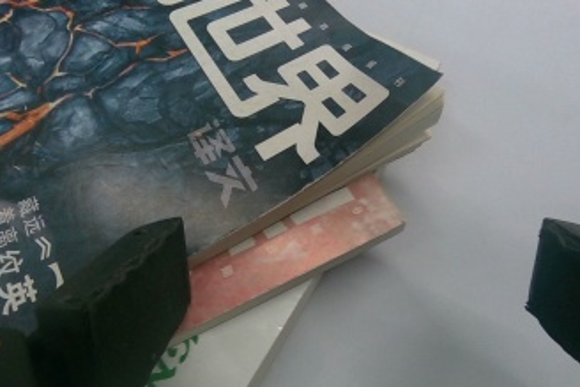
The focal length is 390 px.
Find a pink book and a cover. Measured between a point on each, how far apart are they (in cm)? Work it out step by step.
Pink book: at (352, 218), depth ~ 10.9 cm
Cover: at (147, 110), depth ~ 10.7 cm
Offset in the image plane ~ 6.5 cm
Depth offset = 10.9 - 10.7 = 0.2 cm
Total distance = sqrt(offset in the image plane**2 + depth offset**2) = sqrt(6.5**2 + 0.2**2) = 6.5 cm
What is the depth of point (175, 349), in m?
0.098
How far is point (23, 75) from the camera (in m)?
0.119
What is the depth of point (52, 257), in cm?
8.7
